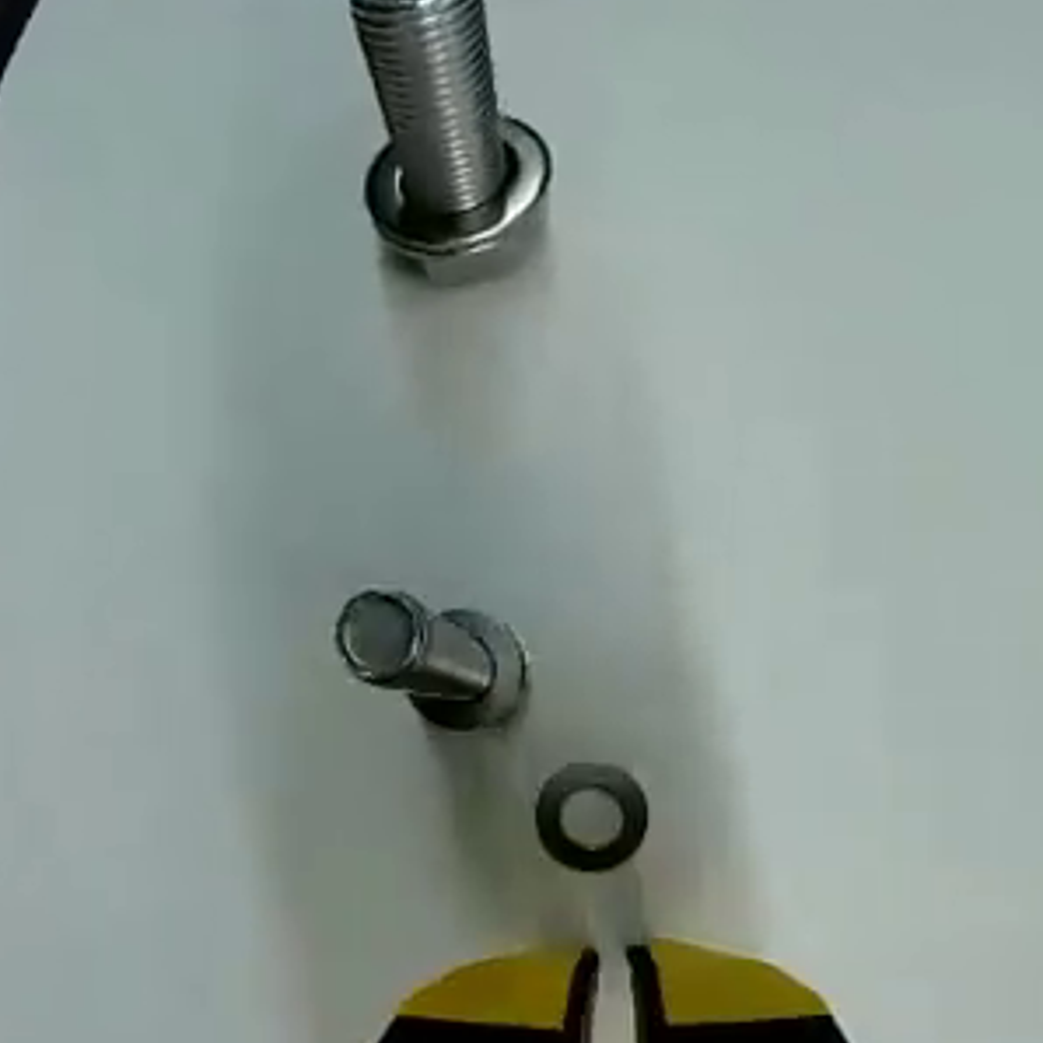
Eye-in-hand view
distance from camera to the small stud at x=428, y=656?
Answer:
Approximately 7.1 centimetres.
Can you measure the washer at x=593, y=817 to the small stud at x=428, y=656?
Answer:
Estimated: 6.3 centimetres.
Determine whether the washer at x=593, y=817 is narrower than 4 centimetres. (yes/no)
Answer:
Yes
